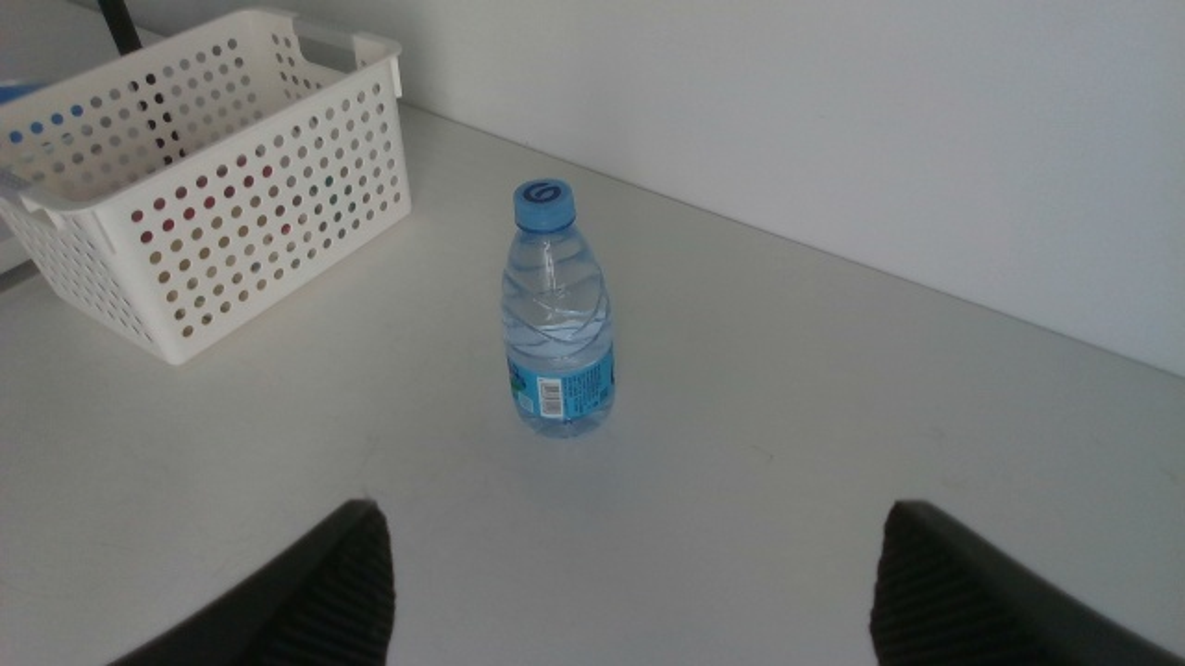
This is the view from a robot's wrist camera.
Suppose the image were accidentally flipped horizontally. Would the dustbin then show up to the right or left of the bottle at pixel column 558, row 320?
right
Reading across the image the way English is read, which one comes later, the dustbin or the bottle at pixel column 558, row 320?
the bottle
If this photo were flipped upside down, would the bottle at pixel column 558, row 320 appear below the dustbin?
no
